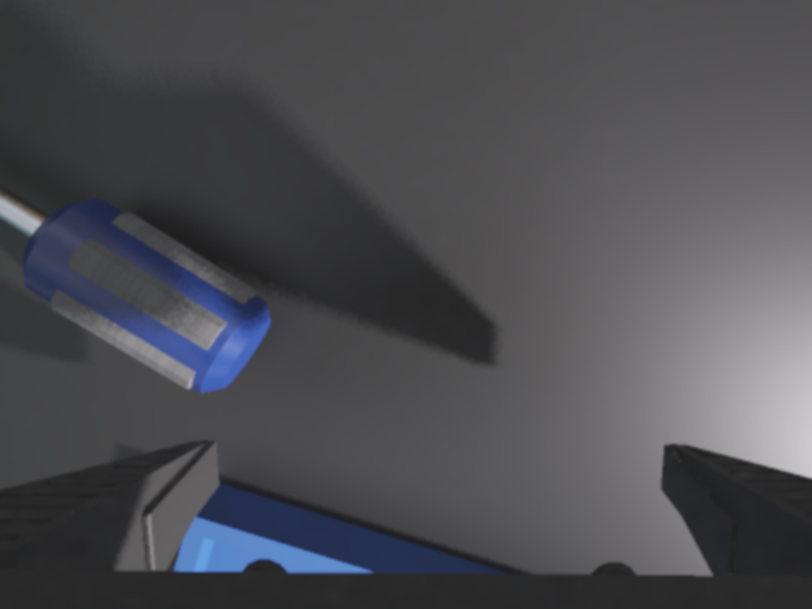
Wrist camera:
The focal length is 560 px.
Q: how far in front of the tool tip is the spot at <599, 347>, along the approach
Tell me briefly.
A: Approx. 2.4 cm.
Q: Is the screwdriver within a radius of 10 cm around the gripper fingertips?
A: Yep
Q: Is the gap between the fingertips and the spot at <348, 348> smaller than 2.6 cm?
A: Nope
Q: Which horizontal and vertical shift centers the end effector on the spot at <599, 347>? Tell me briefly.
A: About 3.7 cm right and 1.7 cm up.
